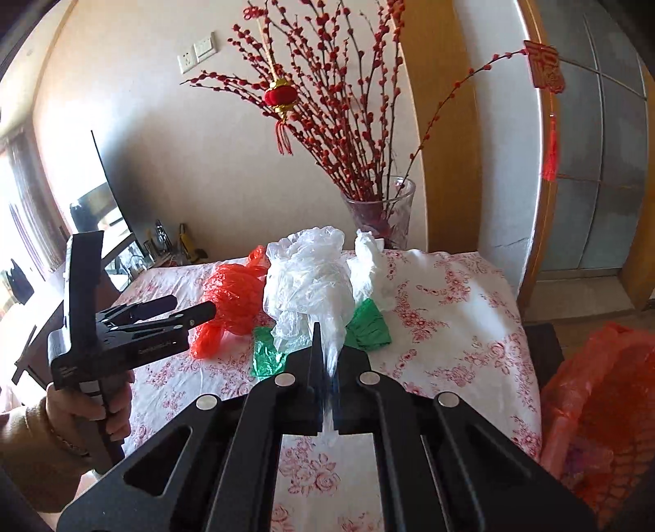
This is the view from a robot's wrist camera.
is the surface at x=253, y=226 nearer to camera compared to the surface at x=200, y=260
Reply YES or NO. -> YES
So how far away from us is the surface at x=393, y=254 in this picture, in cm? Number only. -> 29.0
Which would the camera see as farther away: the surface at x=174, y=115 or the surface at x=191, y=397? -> surface at x=174, y=115
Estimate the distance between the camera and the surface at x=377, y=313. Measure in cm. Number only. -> 22.6
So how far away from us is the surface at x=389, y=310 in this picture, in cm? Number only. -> 24.2
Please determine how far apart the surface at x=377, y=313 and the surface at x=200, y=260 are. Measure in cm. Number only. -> 106.8
